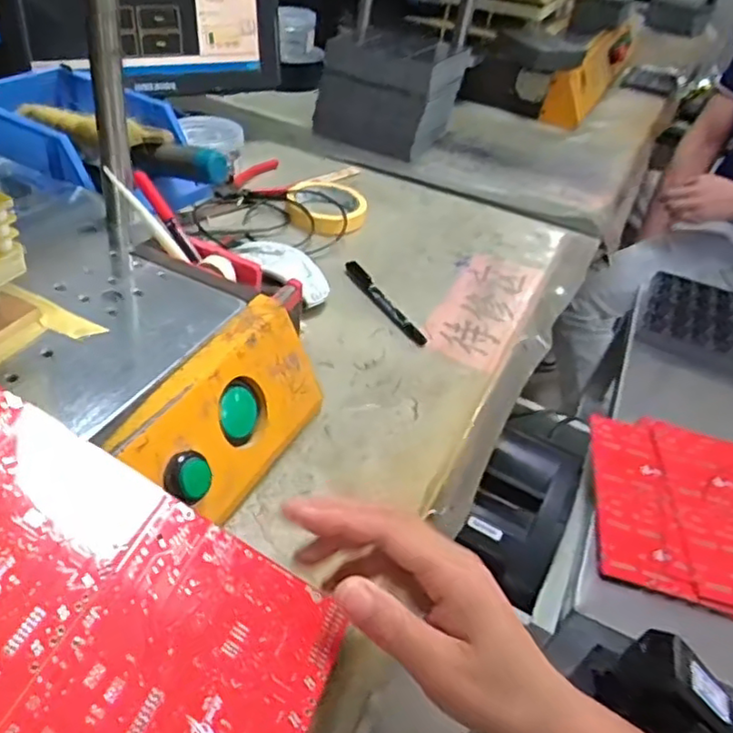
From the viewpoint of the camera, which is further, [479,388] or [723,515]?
[723,515]

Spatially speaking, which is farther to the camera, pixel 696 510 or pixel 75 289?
pixel 696 510

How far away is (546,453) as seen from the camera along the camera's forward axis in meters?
0.69

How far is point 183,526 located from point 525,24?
1148mm

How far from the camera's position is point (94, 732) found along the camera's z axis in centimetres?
22.7

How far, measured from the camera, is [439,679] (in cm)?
28.1

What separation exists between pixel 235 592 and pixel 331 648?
0.05 metres

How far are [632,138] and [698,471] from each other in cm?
67.0

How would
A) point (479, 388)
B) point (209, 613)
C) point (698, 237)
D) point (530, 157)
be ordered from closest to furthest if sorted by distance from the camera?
point (209, 613), point (479, 388), point (530, 157), point (698, 237)

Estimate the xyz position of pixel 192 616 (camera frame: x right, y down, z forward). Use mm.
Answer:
(-78, 110, 270)

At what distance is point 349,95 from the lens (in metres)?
0.92

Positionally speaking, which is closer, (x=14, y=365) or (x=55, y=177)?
(x=14, y=365)

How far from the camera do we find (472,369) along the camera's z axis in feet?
1.90

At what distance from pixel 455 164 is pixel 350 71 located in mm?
199

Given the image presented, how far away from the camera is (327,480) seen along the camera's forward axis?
1.486ft

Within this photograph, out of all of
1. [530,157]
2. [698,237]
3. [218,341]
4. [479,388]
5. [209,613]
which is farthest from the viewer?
[698,237]

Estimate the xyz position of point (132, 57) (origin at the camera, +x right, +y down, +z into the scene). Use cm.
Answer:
(-30.1, -39.6, 76.8)

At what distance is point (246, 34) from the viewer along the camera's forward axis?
2.687 feet

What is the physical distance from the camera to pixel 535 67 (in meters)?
1.06

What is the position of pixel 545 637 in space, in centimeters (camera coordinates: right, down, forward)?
(14.4, 22.7, 57.0)

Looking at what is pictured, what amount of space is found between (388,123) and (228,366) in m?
0.61

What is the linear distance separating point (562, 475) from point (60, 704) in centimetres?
54.5

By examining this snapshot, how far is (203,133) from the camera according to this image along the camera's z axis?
787mm
